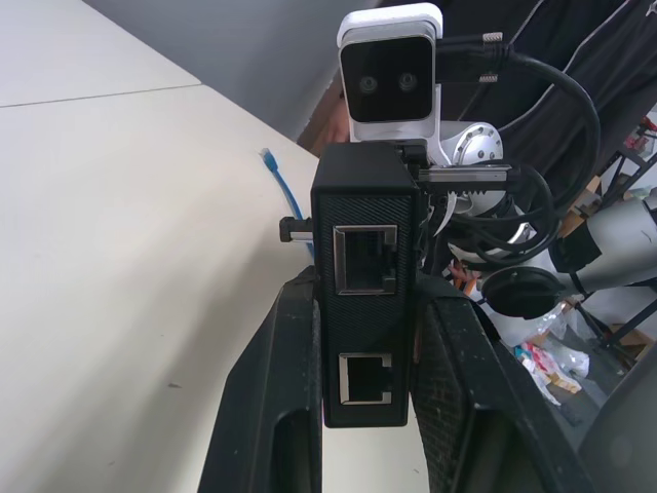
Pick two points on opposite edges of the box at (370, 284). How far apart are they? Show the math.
Physical size ~ 2.0 cm
Edge pixels: (318, 284), (414, 284)
Size in pixels = 414 - 318 = 96 px
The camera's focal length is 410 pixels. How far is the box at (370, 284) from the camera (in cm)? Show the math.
Depth = focal length * physical size / size in pixels = 410 * 2.0 / 96 = 8.5 cm
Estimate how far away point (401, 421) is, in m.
0.092
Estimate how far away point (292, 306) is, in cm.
7.9
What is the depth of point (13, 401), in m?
0.161
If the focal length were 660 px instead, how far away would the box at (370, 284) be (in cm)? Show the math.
Depth = focal length * physical size / size in pixels = 660 * 2.0 / 96 = 13.8 cm
